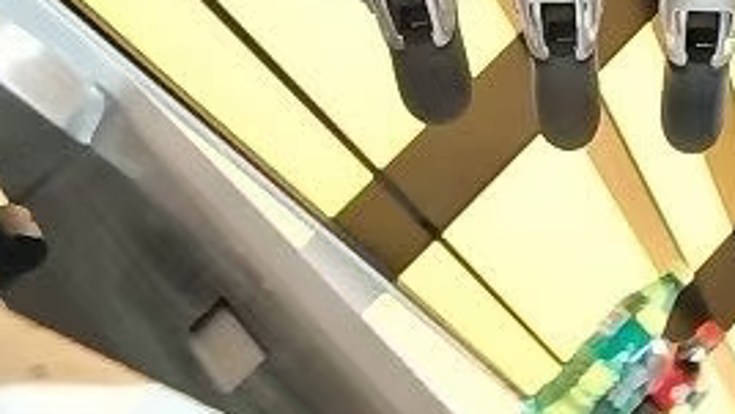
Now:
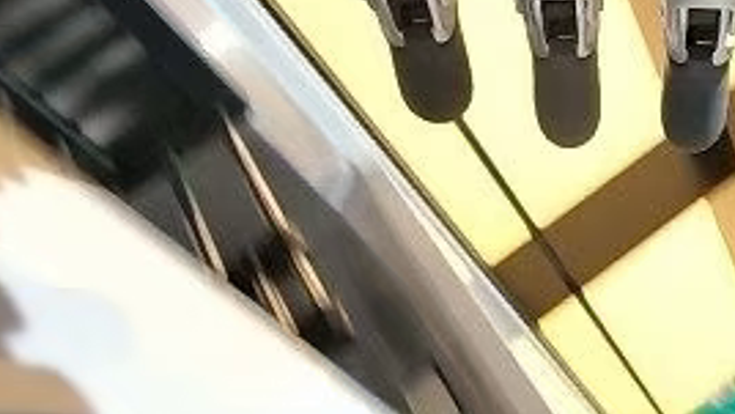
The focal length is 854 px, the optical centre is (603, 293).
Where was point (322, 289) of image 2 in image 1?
[0, 194]
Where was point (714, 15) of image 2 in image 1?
on the gripper
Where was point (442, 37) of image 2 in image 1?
on the gripper
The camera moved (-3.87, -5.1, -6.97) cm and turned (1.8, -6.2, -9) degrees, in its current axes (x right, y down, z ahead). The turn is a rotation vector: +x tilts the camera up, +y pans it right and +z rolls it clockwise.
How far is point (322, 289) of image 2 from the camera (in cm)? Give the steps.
Match in image 1: (0, 194)
Lens distortion: small
Corrected for the turn = (0, 194) rotated by (-1.8, 6.2, 9) degrees = (150, 147)
Disparity in x = 150 - 322 = -172 px
Pixels from centre = 150 - 603 = -453 px
Depth = (focal length · move right - pixels from centre · move ahead) / disparity = (854 · (-3.87) - (-453) · (-6.97)) / (-172) = (-3304.98 - 3157.41) / (-172) = -6462.39 / (-172) = 37.6 cm
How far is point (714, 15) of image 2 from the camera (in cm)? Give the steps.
Match in image 1: it moves with the camera, so can't triangulate
Estimated depth ≈ 15.7 cm
